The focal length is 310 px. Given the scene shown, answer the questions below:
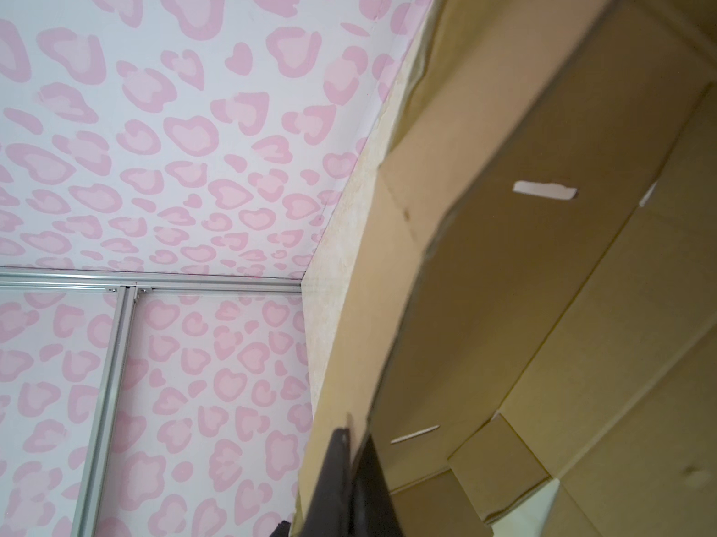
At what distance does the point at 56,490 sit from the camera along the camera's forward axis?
1.700 feet

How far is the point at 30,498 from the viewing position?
502mm

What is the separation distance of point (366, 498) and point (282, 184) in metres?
0.541

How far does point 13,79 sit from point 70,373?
1.639 feet

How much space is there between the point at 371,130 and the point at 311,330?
413 mm

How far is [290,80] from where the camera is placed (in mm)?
406

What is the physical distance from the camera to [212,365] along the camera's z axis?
2.297 feet

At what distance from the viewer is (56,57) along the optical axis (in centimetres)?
34.5

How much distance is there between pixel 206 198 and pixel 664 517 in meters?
0.628

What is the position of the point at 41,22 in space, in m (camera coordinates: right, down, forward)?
(-0.336, -0.245, 0.317)

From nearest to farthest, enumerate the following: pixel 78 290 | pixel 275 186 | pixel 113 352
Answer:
pixel 275 186, pixel 113 352, pixel 78 290

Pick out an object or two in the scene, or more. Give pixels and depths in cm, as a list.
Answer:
- side wall (197,398): 65.9 cm

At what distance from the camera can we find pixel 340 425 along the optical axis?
0.299 feet

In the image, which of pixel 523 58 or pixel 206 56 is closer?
pixel 523 58

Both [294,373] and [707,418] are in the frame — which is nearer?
[707,418]

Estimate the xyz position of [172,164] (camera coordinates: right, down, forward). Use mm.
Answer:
(-298, -155, 482)

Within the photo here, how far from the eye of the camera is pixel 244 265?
75.1 cm

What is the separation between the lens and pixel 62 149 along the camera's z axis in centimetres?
43.2
